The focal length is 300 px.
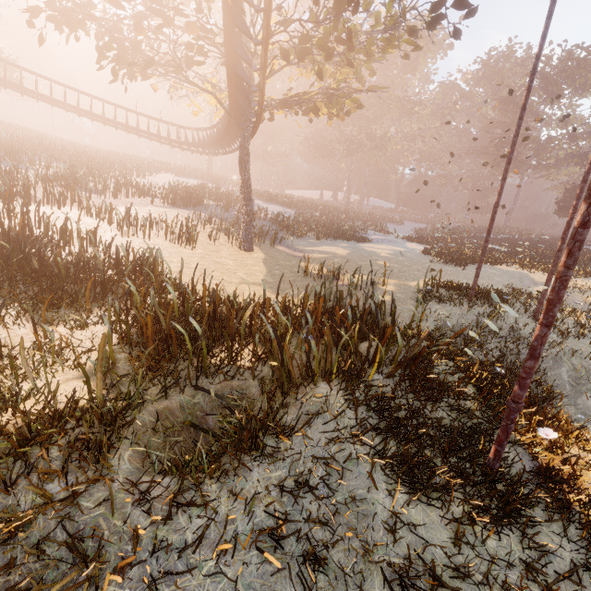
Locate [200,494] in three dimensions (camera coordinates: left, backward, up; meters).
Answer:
(1.04, -3.23, -2.18)

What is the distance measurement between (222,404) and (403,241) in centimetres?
2747

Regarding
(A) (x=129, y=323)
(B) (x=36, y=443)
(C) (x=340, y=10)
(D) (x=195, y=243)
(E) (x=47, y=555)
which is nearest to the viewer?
(E) (x=47, y=555)

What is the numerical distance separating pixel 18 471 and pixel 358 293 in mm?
10852

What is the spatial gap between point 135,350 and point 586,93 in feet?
219

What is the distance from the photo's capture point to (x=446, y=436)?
5441 mm

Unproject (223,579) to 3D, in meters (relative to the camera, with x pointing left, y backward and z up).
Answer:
(0.71, -2.91, -2.80)

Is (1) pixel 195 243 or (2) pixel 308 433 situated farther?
(1) pixel 195 243

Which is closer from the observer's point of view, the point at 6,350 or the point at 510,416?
the point at 510,416

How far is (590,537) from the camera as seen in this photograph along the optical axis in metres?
4.52

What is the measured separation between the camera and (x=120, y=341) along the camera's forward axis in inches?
248

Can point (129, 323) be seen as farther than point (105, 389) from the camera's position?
Yes

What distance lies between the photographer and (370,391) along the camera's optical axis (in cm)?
555

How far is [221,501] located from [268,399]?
5.20ft

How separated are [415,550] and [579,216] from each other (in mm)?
4622

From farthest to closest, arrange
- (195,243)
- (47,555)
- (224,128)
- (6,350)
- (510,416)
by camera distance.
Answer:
(224,128), (195,243), (6,350), (510,416), (47,555)

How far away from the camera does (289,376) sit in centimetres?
553

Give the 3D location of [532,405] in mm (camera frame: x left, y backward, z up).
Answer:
(-5592, -6977, -2605)

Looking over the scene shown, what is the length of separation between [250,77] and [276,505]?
1538 centimetres

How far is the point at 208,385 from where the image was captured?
5.62m

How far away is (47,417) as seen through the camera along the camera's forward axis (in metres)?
3.78

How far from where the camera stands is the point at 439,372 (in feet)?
21.9

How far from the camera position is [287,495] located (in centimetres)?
376
